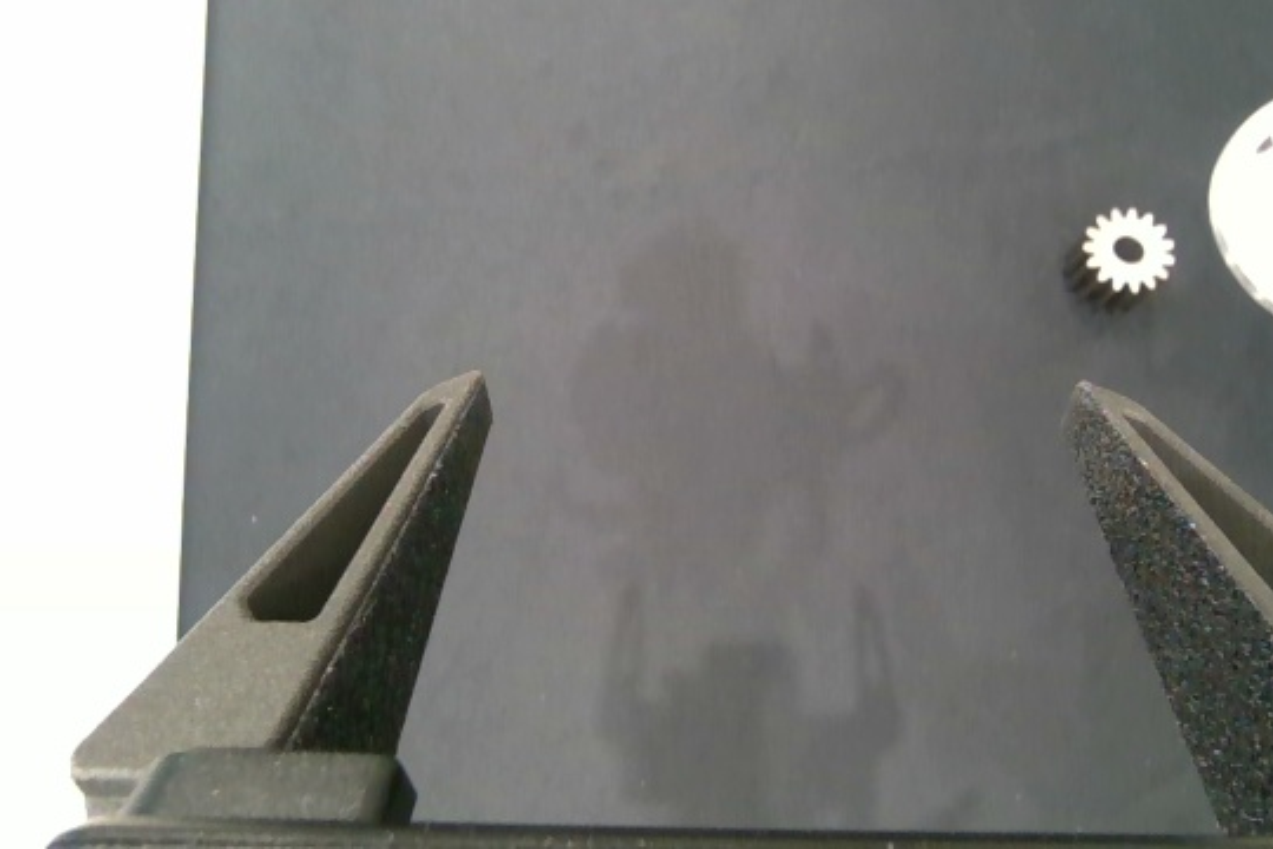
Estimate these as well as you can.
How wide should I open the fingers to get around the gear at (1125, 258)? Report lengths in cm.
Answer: 4.0
